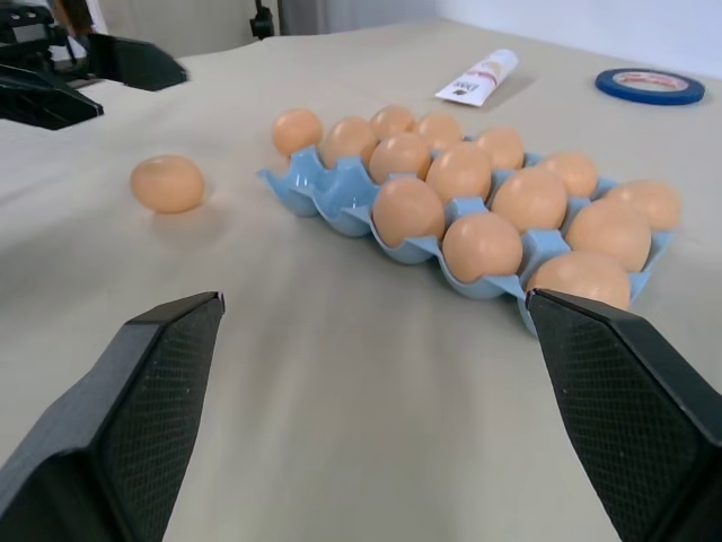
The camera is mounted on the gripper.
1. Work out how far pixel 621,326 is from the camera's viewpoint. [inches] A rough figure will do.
3 in
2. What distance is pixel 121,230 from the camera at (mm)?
315 mm
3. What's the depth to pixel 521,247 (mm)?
228 mm
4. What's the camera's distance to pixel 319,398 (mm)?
197 mm
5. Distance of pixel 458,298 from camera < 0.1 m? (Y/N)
N
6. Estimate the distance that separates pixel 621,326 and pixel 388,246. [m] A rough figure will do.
0.19 m
